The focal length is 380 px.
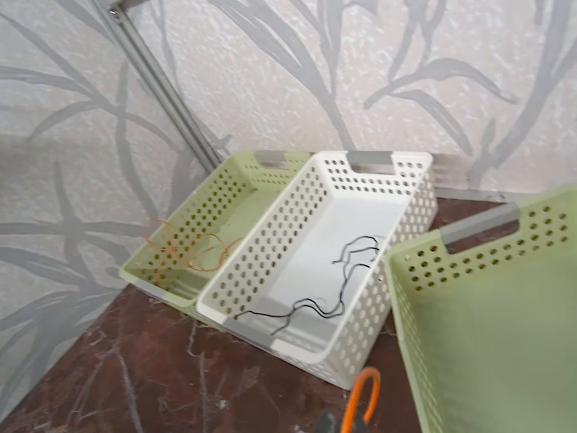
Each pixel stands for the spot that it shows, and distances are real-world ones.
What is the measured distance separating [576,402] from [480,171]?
0.306 meters

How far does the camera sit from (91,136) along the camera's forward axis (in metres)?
0.762

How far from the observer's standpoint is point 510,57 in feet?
1.305

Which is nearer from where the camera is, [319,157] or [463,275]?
[463,275]

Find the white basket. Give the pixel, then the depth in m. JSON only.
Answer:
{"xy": [277, 232], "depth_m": 0.570}

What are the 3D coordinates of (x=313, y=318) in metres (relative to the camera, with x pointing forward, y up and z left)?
(0.490, -0.122, -0.034)

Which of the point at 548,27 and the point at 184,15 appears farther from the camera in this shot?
the point at 184,15

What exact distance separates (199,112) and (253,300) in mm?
449

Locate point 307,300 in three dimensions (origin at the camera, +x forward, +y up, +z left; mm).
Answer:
(515, -106, -28)

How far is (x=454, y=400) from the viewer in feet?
1.121

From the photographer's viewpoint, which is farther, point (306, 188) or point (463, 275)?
point (306, 188)

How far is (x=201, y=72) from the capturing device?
2.426ft

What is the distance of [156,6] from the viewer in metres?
0.683

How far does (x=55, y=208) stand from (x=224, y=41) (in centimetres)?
40.9

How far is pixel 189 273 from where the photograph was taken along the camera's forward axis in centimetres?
69.3

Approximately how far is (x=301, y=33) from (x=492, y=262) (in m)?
0.391

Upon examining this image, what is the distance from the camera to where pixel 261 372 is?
478 millimetres

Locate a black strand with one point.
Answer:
(344, 280)

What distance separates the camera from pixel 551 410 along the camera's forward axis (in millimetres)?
298
